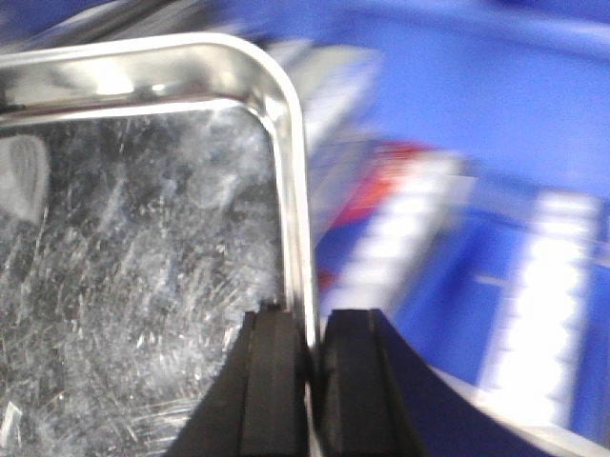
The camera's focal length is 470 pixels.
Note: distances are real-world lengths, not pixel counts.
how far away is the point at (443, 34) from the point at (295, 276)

0.376 m.

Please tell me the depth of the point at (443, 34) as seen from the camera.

0.442 m.

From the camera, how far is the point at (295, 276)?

0.144 m.

